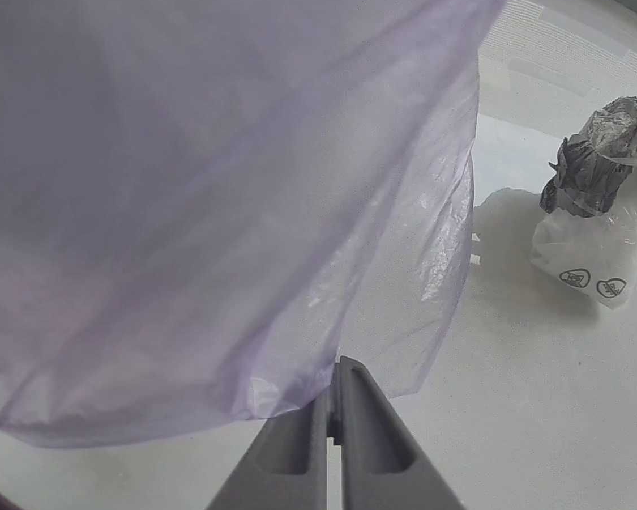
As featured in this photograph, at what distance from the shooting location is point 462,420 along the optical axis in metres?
0.220

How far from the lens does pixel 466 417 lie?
221mm

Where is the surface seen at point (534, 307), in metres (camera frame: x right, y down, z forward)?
(0.208, 0.058, 0.245)

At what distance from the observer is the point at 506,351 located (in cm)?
23.7

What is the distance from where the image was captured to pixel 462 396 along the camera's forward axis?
227 mm

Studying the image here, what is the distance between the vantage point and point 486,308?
0.250m

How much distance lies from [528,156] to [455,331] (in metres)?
0.207

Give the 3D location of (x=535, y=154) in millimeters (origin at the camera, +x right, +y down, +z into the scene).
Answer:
(243, -104, 265)

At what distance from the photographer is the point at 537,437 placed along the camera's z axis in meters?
0.205

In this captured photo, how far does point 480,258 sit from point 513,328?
73 mm

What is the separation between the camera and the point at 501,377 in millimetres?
230

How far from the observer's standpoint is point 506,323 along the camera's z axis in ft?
0.800

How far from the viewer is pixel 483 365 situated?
0.235 m

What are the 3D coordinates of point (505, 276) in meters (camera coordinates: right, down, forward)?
(0.179, 0.025, 0.255)
